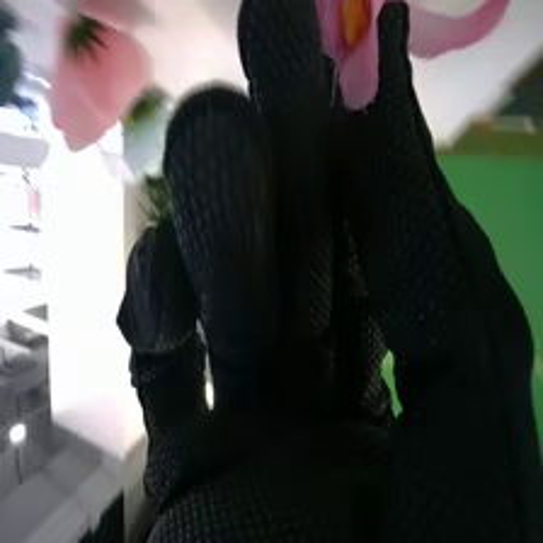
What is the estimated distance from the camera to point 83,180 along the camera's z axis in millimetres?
2530

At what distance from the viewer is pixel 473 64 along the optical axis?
14.4 cm

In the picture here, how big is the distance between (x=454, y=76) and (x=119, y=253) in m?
2.796

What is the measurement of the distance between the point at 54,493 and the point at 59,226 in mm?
1398

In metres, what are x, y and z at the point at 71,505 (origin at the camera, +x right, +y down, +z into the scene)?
(-1.819, 1.193, 2.436)

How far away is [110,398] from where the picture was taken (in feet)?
8.694

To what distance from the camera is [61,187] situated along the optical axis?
2.592 metres

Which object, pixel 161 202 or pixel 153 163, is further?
pixel 161 202

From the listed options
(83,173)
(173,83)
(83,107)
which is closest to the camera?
(83,107)

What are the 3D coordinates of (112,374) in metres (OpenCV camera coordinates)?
(-1.554, 0.570, 2.620)

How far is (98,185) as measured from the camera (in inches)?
98.48

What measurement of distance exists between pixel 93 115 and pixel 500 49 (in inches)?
7.34

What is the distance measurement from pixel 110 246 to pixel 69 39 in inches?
110.26

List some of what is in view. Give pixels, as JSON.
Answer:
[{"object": "pink flower", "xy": [355, 54]}]

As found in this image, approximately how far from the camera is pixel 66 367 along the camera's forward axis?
9.012ft

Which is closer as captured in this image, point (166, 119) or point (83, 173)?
point (166, 119)

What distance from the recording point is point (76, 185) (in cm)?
255.2

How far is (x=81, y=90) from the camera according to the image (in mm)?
110
